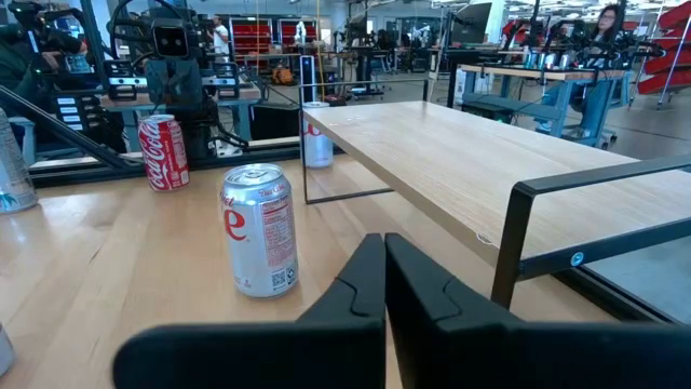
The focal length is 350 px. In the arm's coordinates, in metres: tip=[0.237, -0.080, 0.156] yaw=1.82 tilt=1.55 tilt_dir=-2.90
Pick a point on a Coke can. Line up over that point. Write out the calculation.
Coke can: at (255, 190)
Where the gripper would land: below the image
Offset right in the image ≈ -0.088 m
Offset up in the image ≈ 0.185 m
Image right, in the arm's axes = (cos(yaw), sin(yaw)) = (cos(1.82), sin(1.82)) = (-0.247, 0.969)
Image up, in the arm's axes = (-sin(yaw), cos(yaw)) = (-0.969, -0.247)
Move = offset right * image right + offset up * image up = -0.088 * (-0.247, 0.969) + 0.185 * (-0.969, -0.247) = (-0.158, -0.131) m
Goal = tip + move = (0.237, -0.080) + (-0.158, -0.131) = (0.079, -0.211) m
Distance to move = sqrt((-0.158)^2 + (-0.131)^2) = 0.205 m
Lined up before moving (within 0.02 m)? 0.205 >= 0.02, so no
